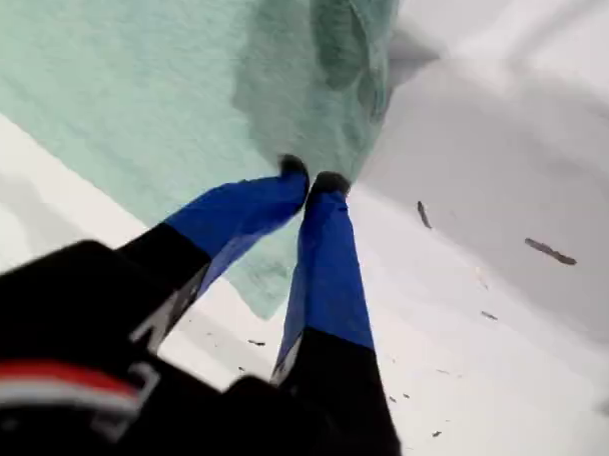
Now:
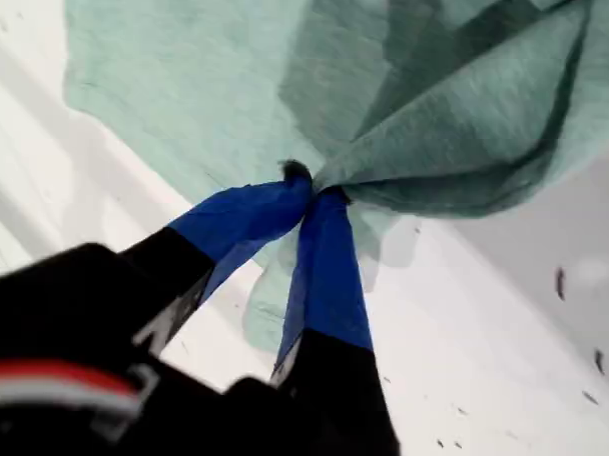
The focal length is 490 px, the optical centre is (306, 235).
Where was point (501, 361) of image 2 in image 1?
[415, 305]
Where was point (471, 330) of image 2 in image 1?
[380, 283]
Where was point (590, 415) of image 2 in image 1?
[508, 333]
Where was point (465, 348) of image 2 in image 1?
[382, 303]
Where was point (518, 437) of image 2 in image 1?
[460, 377]
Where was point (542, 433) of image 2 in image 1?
[477, 366]
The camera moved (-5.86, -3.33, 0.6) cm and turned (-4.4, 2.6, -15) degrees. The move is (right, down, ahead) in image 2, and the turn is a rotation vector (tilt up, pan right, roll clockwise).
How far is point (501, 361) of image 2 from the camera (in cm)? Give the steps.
Same point in image 1: (415, 305)
Lens distortion: small
With the camera's turn undone = (415, 305) rotated by (4.4, -2.6, 15) degrees = (375, 289)
Parallax in x = 375 - 501 = -126 px
Pixels from centre = 375 - 306 = 69 px
Depth = (focal length * move right - pixels from centre * move ahead) / parallax = (490 * (-5.86) - 69 * 0.6) / (-126) = (-2871.4 - 41.4) / (-126) = -2912.8 / (-126) = 23.1 cm
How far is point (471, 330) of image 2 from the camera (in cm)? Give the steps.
Same point in image 1: (380, 283)
Lens distortion: small
With the camera's turn undone = (380, 283) rotated by (4.4, -2.6, 15) degrees = (347, 260)
Parallax in x = 347 - 471 = -124 px
Pixels from centre = 347 - 306 = 41 px
Depth = (focal length * move right - pixels from centre * move ahead) / parallax = (490 * (-5.86) - 41 * 0.6) / (-124) = (-2871.4 - 24.6) / (-124) = -2896 / (-124) = 23.4 cm
